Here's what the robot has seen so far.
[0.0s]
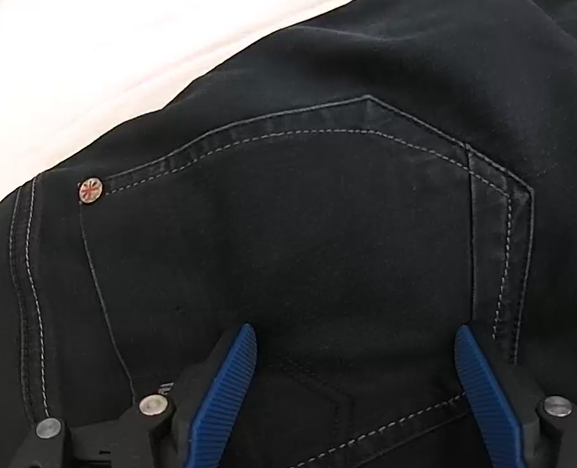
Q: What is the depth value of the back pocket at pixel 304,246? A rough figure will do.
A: Approx. 12 centimetres
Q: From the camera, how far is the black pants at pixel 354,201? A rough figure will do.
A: Approx. 12 centimetres
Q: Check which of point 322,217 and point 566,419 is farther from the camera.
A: Point 322,217
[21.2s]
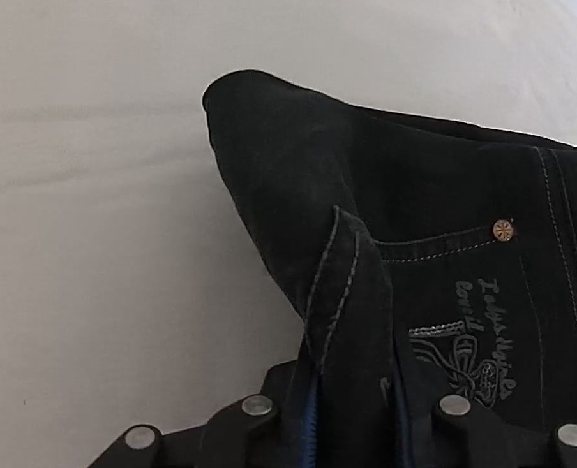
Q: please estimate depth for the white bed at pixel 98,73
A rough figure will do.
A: Approx. 25 centimetres
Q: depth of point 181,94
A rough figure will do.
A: Approx. 25 centimetres
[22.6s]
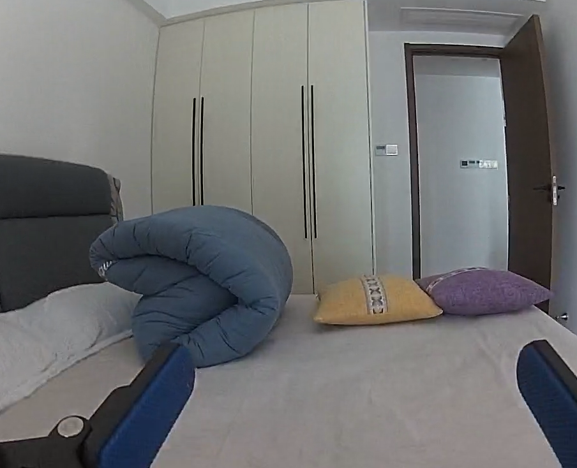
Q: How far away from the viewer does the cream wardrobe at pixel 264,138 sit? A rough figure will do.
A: Approx. 294 centimetres
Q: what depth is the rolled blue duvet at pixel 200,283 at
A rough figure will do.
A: Approx. 98 centimetres
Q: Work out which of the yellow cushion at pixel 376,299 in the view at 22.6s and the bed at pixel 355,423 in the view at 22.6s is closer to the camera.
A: The bed
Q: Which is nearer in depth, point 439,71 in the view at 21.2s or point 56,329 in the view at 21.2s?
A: Point 56,329 in the view at 21.2s
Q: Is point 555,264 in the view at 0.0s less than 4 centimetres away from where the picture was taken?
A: No
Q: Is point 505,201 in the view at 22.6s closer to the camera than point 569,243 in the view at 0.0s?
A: No
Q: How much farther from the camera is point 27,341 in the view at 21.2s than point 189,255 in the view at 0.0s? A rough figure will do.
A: 3 centimetres
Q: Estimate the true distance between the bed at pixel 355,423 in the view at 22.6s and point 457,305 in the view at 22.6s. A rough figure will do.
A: Approx. 67 centimetres
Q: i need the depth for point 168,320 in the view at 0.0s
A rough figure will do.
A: Approx. 13 centimetres
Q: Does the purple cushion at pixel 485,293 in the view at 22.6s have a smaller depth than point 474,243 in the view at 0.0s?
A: No
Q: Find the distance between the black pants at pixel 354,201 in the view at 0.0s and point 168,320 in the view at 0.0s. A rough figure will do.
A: Approx. 7 centimetres
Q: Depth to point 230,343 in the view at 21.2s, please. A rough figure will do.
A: Approx. 19 centimetres
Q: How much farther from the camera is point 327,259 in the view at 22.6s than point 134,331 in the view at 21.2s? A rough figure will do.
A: 276 centimetres
